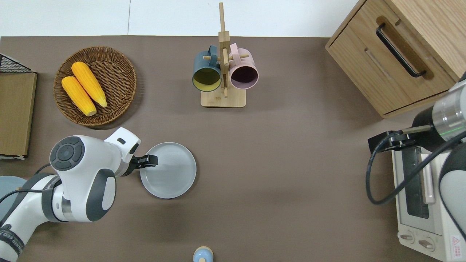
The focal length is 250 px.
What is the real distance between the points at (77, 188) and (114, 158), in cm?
10.9
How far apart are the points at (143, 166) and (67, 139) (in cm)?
27.5
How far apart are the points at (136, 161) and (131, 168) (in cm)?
2.6
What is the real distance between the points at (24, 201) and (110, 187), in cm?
15.3
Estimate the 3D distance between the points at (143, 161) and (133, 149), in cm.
8.7
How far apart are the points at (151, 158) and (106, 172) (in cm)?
20.2
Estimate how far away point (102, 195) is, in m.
0.51
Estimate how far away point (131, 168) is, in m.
0.68
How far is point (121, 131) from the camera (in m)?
0.65
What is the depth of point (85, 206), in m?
0.49
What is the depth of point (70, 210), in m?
0.49
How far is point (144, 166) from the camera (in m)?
0.75
